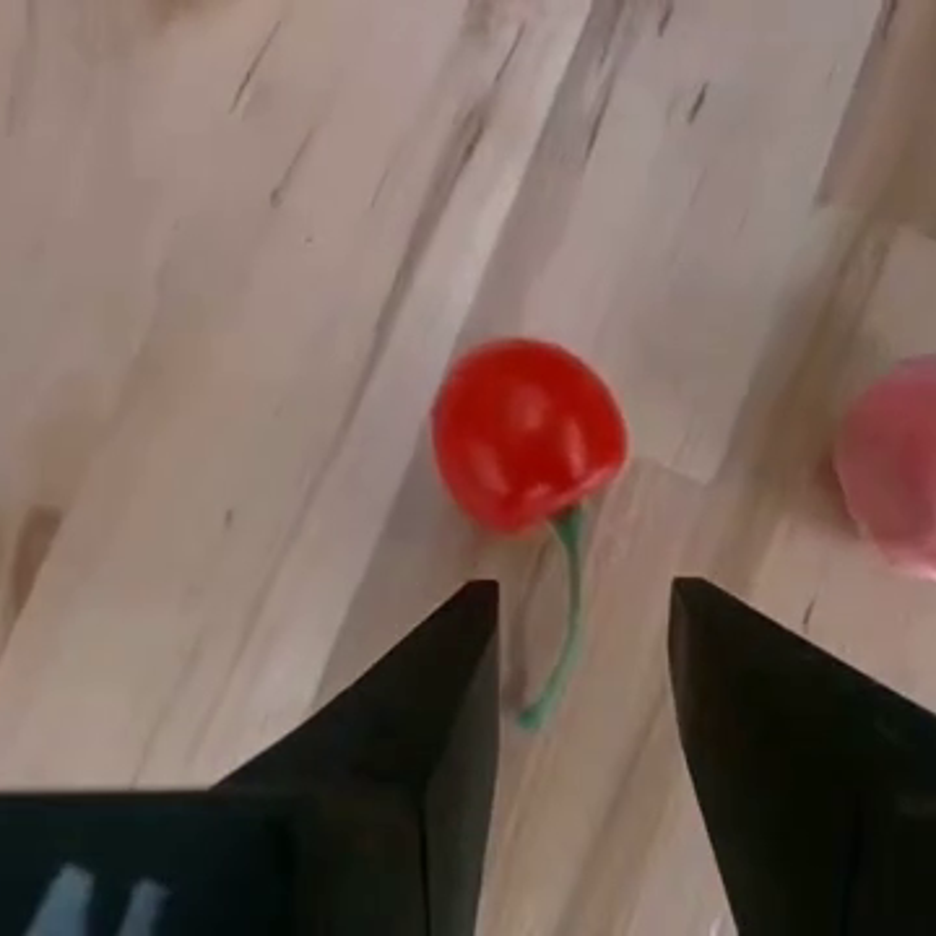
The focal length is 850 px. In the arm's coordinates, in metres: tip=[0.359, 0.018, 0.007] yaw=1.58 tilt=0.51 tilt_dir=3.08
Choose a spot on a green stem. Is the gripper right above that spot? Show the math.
Green stem: at (570, 521)
Going straight down, the gripper lands at: (587, 609)
Error right in the image ≈ -0.002 m
Error up in the image ≈ 0.012 m
Image right, in the arm's axes = (cos(yaw), sin(yaw)) = (cos(1.58), sin(1.58)) = (-0.009, 1.000)
Image up, in the arm's axes = (-sin(yaw), cos(yaw)) = (-1.000, -0.009)
Move = error right × image right + error up × image up = -0.002 × (-0.009, 1.000) + 0.012 × (-1.000, -0.009) = (-0.012, -0.002) m
Target = tip + move = (0.359, 0.018) + (-0.012, -0.002) = (0.347, 0.016) m
Length of the move = √((-0.012)² + (-0.002)²) = 0.012 m
Lined up (within 0.02 m)? 0.012 < 0.02, so yes
